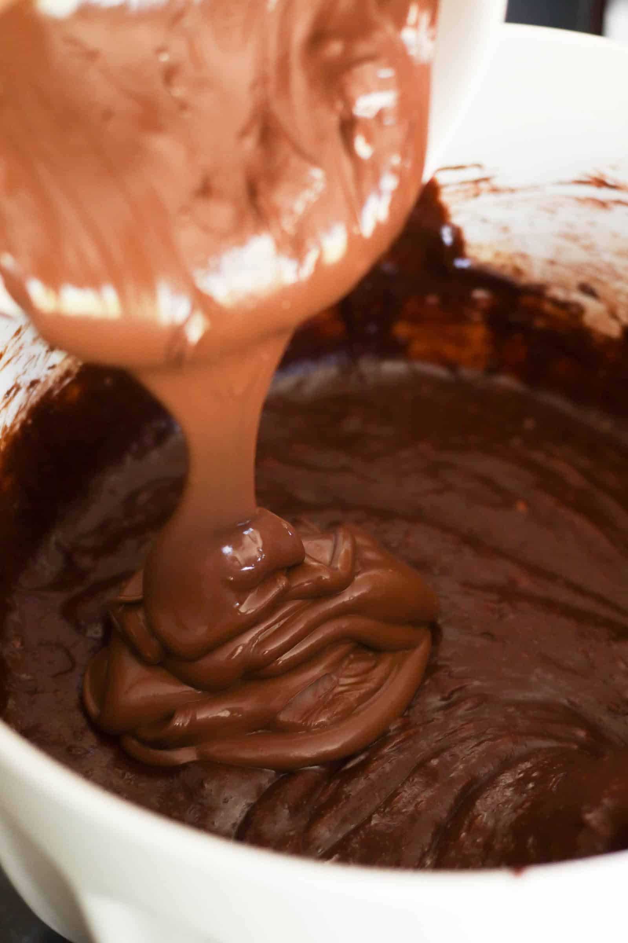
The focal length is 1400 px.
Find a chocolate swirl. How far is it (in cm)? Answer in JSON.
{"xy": [270, 654], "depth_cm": 37.9}
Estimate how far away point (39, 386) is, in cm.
43.1
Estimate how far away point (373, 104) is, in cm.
34.2
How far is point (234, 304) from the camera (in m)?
0.323
